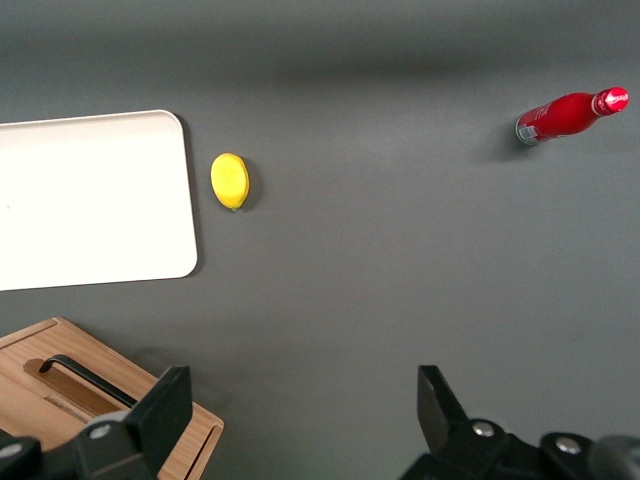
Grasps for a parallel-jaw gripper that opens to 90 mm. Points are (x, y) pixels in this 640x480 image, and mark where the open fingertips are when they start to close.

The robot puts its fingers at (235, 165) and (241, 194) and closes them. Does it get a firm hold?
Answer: No

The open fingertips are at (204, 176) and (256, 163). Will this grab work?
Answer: Yes

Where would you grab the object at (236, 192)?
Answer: [[210, 186], [255, 176]]

